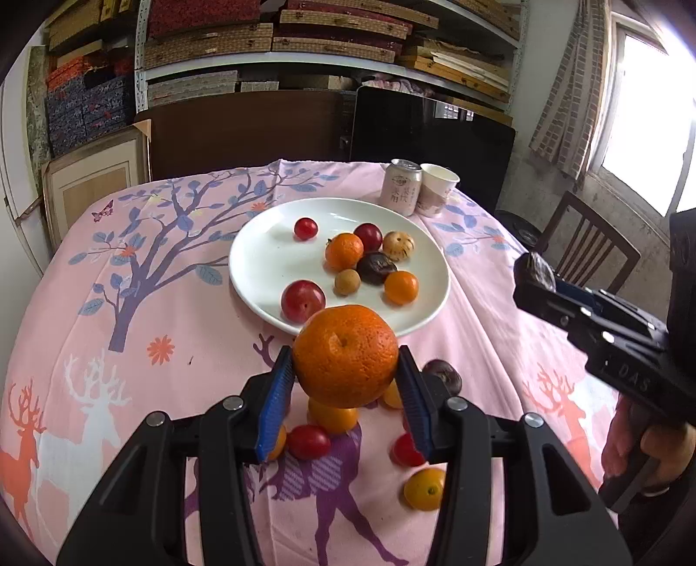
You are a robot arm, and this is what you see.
As for the white plate located at 261,257 and the can located at 402,186, the farther away is the can.
The pink tablecloth located at 174,330 and the red plum located at 303,301 sit about 14.0 cm from each other.
The true width of the tan striped fruit located at 399,246 is 4.1 cm.
Comparing how far the large orange located at 346,355 and the paper cup located at 437,190 are from the camera, the nearer is the large orange.
